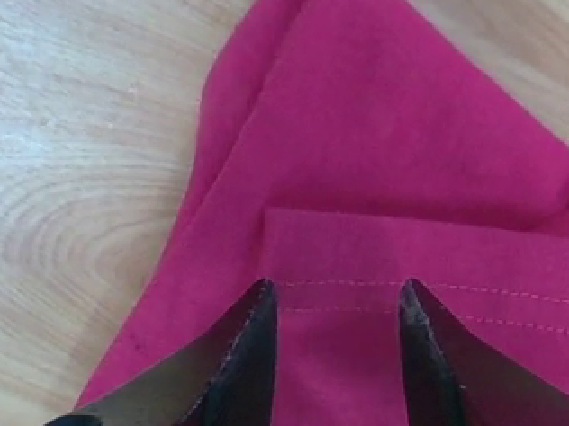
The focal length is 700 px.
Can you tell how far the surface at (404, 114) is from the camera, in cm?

Approximately 15.2 cm

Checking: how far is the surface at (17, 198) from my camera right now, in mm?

Approximately 160 mm

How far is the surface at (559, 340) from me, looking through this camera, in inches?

Approximately 5.7 in

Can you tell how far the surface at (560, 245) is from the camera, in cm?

Approximately 14.6 cm

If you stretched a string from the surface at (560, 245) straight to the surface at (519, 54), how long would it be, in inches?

Approximately 1.9 in

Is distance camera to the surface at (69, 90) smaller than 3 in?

No

